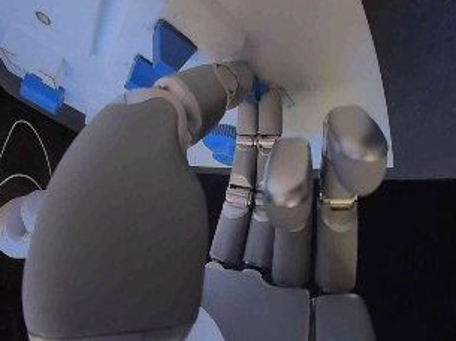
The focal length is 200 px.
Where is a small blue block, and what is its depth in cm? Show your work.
Pixel: (169, 48)
Endpoints: (153, 63), (180, 33)
Apparent span = √((180 − 153)² + (63 − 33)²) = 40 px
Physical span ≈ 1.8 cm
Distance from the camera = focal length × physical span / apparent span = 200 × 1.8 / 40 = 9.0 cm
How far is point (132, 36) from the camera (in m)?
0.105
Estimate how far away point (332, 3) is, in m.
0.064
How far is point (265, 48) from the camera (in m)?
0.097
